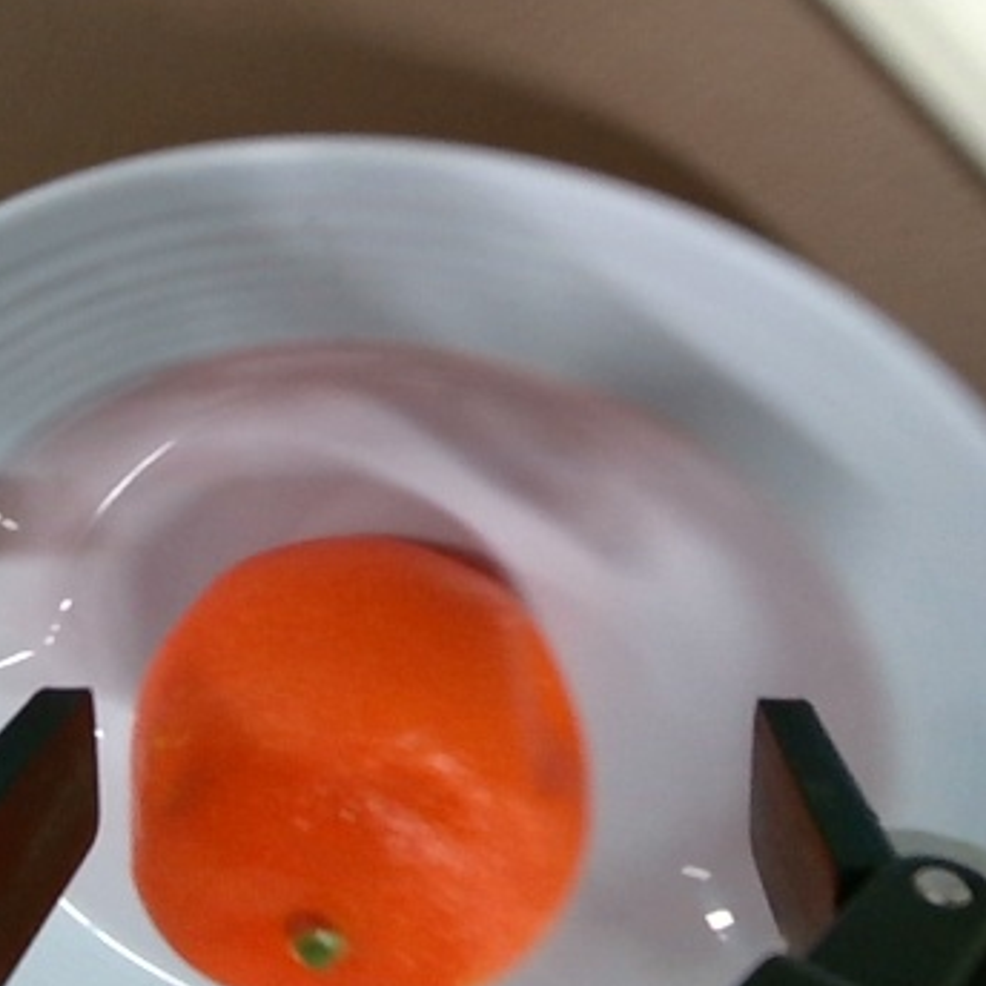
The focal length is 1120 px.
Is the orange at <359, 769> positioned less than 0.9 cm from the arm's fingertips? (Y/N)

N.

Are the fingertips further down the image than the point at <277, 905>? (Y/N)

N.

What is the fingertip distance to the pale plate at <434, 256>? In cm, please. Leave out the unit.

7.6

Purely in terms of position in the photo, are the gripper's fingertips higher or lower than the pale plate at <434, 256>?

Lower.

